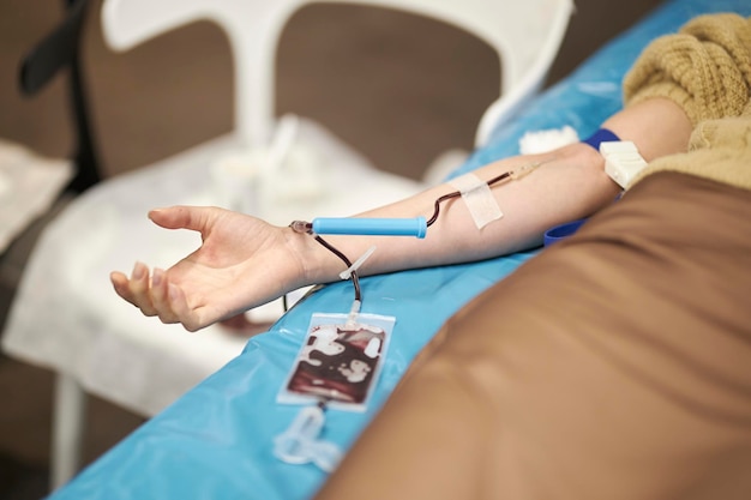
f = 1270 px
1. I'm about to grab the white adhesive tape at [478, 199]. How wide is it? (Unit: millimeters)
The white adhesive tape at [478, 199] is roughly 23 millimeters across.
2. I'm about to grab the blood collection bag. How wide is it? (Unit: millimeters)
The blood collection bag is roughly 65 millimeters across.
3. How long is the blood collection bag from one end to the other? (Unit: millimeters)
The estimate for the length of the blood collection bag is 100 millimeters.
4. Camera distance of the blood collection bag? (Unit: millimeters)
By my estimate, the blood collection bag is 913 millimeters from the camera.
